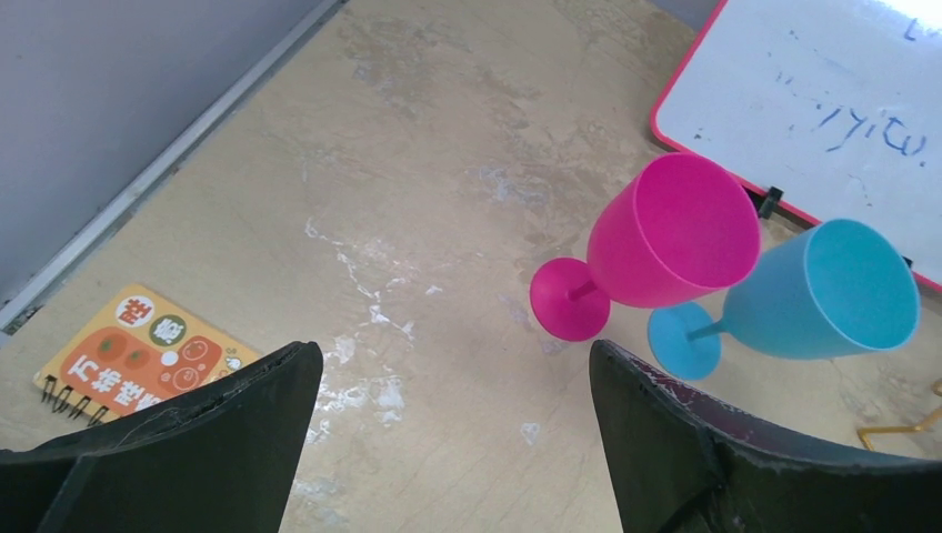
In this picture, the small orange card located at (146, 352) is left of the gripper or right?
Answer: left
Give the along-axis distance from the fingertip plane to the small orange card located at (146, 352).
Answer: 9 cm
